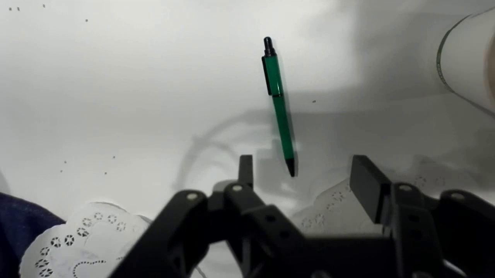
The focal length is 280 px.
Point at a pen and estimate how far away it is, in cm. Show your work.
Position in the image: (280, 116)
Endpoints: (265, 37), (291, 176)
Span in pixels = sqrt((291 - 265)^2 + (176 - 37)^2) = 141 px
Real span ≈ 13.8 cm
Distance = focal length * real span / span in pixels = 280 * 13.8 / 141 = 27.4 cm
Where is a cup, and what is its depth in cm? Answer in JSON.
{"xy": [466, 63], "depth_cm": 18.2}
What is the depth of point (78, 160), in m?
0.34
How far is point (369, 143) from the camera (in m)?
0.27
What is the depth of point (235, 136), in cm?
29.4
